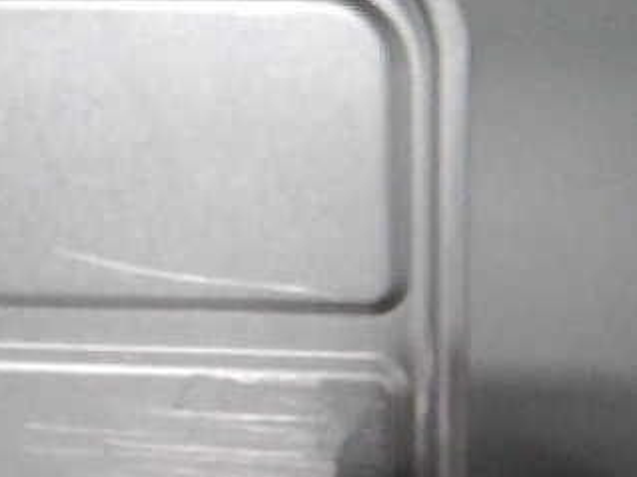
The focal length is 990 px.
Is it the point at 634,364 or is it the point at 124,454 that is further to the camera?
the point at 634,364

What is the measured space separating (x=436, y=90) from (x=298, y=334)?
0.033 meters

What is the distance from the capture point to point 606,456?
982mm

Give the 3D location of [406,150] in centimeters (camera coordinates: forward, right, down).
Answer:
(11.5, 1.0, -1.0)

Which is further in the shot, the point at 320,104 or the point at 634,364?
the point at 634,364

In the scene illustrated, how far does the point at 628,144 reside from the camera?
1.010 meters

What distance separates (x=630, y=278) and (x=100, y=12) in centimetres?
95.2

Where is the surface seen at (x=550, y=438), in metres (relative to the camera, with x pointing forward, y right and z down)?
(0.993, 0.238, 0.207)

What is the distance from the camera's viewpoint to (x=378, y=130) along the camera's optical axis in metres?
0.109

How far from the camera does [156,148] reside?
0.107m

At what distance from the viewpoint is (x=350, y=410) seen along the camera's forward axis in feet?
0.375

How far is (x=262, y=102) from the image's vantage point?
0.106 m

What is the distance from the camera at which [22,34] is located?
115mm

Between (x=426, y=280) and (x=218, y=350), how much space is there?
0.026 metres

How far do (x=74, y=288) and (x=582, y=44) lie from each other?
0.987 meters

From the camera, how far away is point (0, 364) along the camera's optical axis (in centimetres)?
12.9

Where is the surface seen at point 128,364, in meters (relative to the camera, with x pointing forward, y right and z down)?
(0.121, -0.022, 0.015)

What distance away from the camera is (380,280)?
11.1cm

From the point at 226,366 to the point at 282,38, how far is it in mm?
40
